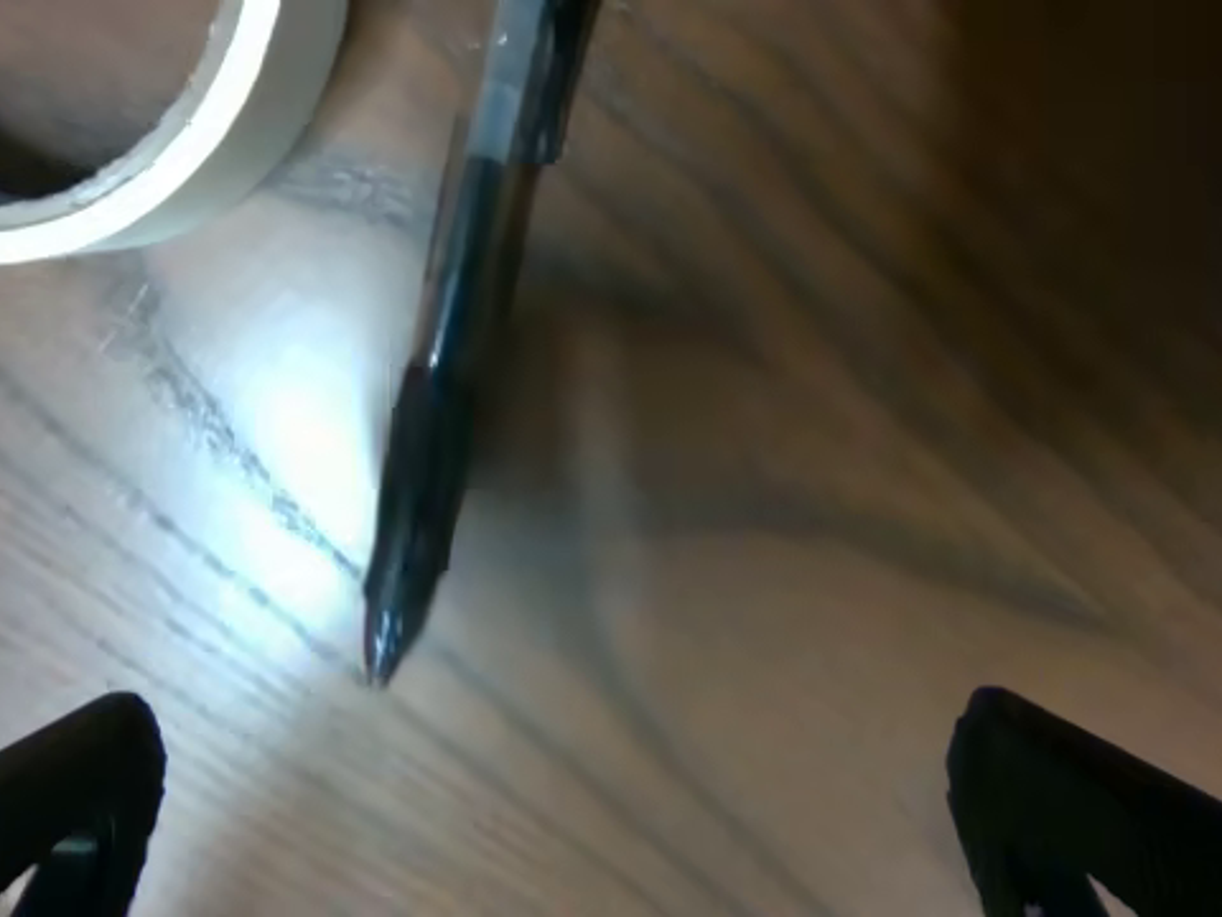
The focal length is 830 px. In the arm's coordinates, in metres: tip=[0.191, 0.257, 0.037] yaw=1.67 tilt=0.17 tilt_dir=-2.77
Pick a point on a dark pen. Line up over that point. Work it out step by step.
Dark pen: at (456, 332)
Spot straight below the gripper: (561, 581)
Error right in the image: about -0.017 m
Error up in the image: about 0.043 m
Image right, in the arm's axes = (cos(yaw), sin(yaw)) = (cos(1.67), sin(1.67)) = (-0.099, 0.995)
Image up, in the arm's axes = (-sin(yaw), cos(yaw)) = (-0.995, -0.099)
Move = error right * image right + error up * image up = -0.017 * (-0.099, 0.995) + 0.043 * (-0.995, -0.099) = (-0.041, -0.021) m
New position = tip + move = (0.191, 0.257) + (-0.041, -0.021) = (0.150, 0.236) m
Distance to move = sqrt((-0.041)^2 + (-0.021)^2) = 0.046 m
Already lined up (within 0.02 m)? 0.046 >= 0.02, so no
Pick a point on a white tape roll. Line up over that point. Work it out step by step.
White tape roll: at (47, 154)
Spot straight below the gripper: (561, 581)
Error right in the image: about -0.079 m
Error up in the image: about 0.069 m
Image right, in the arm's axes = (cos(yaw), sin(yaw)) = (cos(1.67), sin(1.67)) = (-0.099, 0.995)
Image up, in the arm's axes = (-sin(yaw), cos(yaw)) = (-0.995, -0.099)
Move = error right * image right + error up * image up = -0.079 * (-0.099, 0.995) + 0.069 * (-0.995, -0.099) = (-0.061, -0.085) m
New position = tip + move = (0.191, 0.257) + (-0.061, -0.085) = (0.130, 0.172) m
Distance to move = sqrt((-0.061)^2 + (-0.085)^2) = 0.105 m
Already lined up (within 0.02 m)? 0.105 >= 0.02, so no
